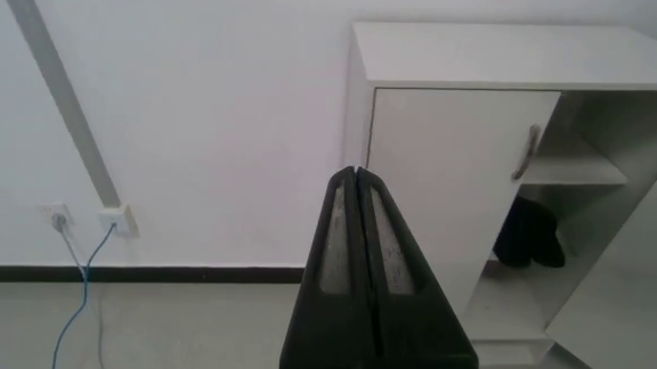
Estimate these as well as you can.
Calculate the distance from the door at (446, 191) to the spot at (257, 199). [cm] Answer: 53.0
Estimate, in the real 3D scene, the distance from the shelf at (578, 173) to the spot at (168, 218). [cm] Answer: 96.3
I want to know how far the spot at (169, 298) is from the camera. [cm] Answer: 112.0
distance camera the spot at (91, 197)
[cm] Answer: 95.1
The door at (446, 191) or the shelf at (578, 173): which one is nearer the camera? Answer: door
Guess how far the spot at (168, 218) is from the lens. [cm] Answer: 100.3
